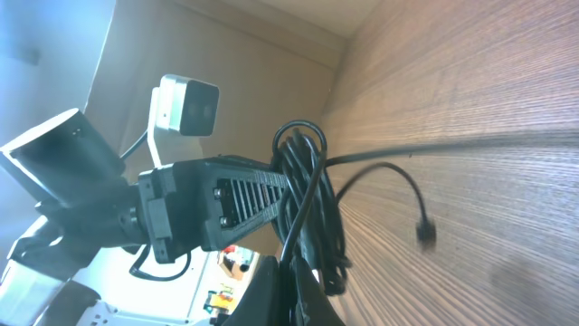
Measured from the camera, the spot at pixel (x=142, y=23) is 0.925 metres away.
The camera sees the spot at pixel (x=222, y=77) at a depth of 0.949 metres.
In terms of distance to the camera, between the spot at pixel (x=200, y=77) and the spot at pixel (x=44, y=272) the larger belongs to the spot at pixel (x=200, y=77).
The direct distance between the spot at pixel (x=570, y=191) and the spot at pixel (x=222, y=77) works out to 0.903 metres.
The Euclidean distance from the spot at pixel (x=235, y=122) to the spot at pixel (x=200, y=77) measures 0.183 metres.
